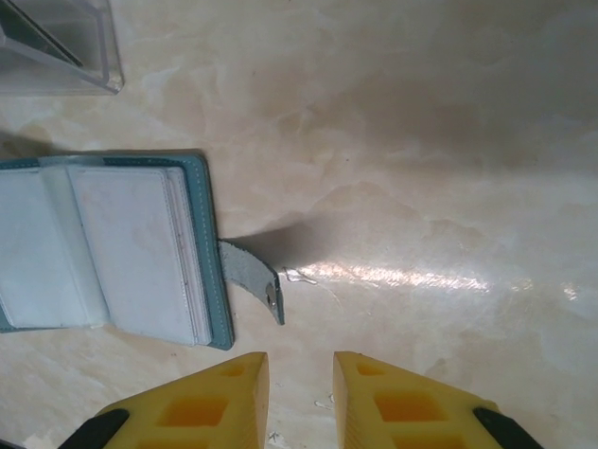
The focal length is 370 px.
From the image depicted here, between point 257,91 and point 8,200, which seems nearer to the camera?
point 257,91

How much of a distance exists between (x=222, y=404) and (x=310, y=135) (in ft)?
0.34

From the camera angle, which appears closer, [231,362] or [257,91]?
[231,362]

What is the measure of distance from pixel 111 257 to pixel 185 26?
120 mm

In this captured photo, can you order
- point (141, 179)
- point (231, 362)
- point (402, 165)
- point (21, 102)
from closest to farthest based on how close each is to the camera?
point (231, 362) → point (402, 165) → point (141, 179) → point (21, 102)

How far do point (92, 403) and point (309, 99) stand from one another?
0.918 ft

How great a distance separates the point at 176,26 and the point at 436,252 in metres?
0.14

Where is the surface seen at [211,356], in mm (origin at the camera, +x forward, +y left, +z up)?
(212, 50, -76)

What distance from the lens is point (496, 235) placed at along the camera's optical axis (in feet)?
0.44

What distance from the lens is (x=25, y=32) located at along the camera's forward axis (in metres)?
0.14

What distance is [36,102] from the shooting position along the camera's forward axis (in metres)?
0.19

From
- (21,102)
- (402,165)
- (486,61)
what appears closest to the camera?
(486,61)

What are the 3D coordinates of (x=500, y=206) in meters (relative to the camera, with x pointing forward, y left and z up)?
(0.131, -0.071, 0.006)

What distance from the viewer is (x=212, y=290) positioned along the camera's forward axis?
18.5cm

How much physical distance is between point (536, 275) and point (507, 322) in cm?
2.3

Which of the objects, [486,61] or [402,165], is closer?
[486,61]

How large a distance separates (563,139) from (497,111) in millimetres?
22

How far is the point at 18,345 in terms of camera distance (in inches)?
11.19

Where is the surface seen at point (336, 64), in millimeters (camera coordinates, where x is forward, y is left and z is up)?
(133, -13, 57)

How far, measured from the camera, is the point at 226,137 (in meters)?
0.16

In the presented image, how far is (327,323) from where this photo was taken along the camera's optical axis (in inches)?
6.88

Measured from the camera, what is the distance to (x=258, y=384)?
0.07m

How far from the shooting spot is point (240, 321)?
0.636 feet
